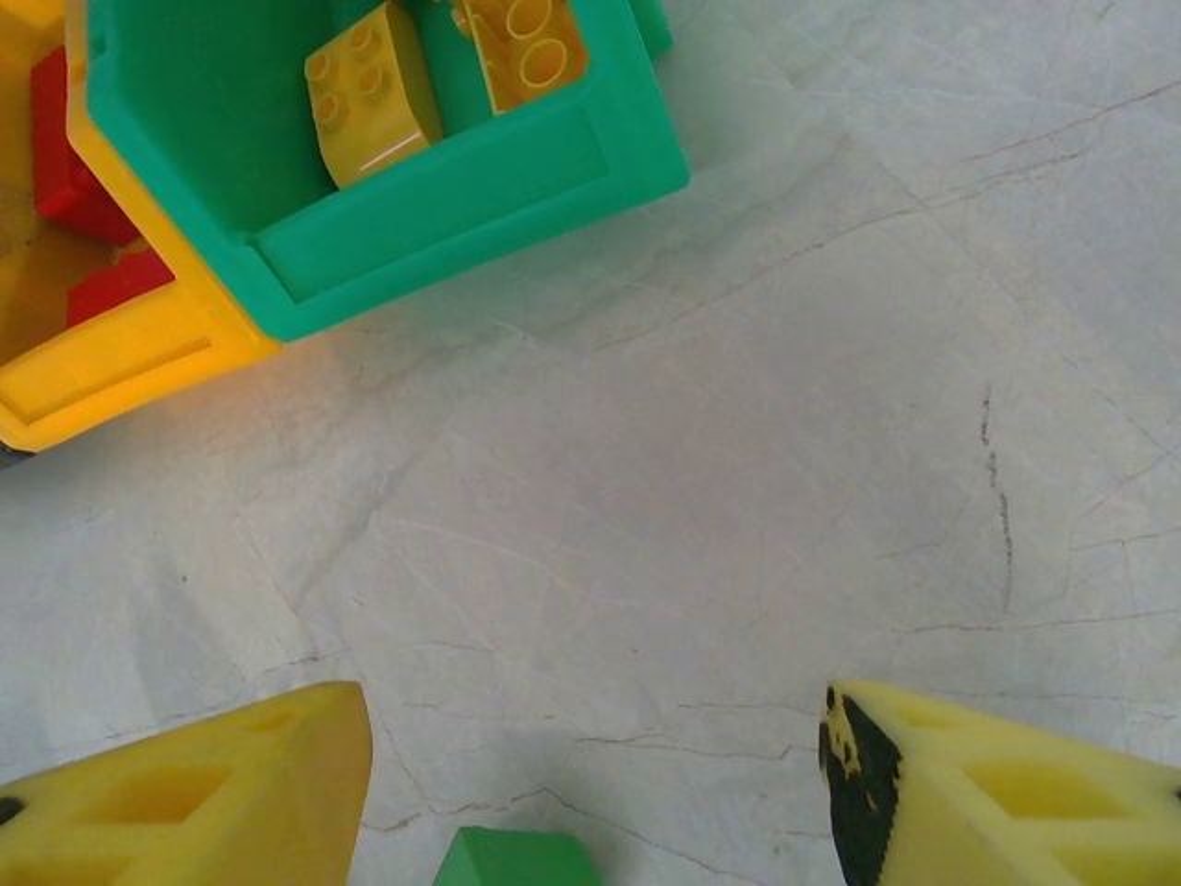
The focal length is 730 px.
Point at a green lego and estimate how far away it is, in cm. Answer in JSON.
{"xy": [486, 857], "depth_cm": 15.3}
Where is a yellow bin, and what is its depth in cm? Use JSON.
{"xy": [67, 379], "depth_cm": 22.4}
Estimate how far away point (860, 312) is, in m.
0.162
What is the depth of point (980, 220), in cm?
15.4
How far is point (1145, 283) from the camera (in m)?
0.139
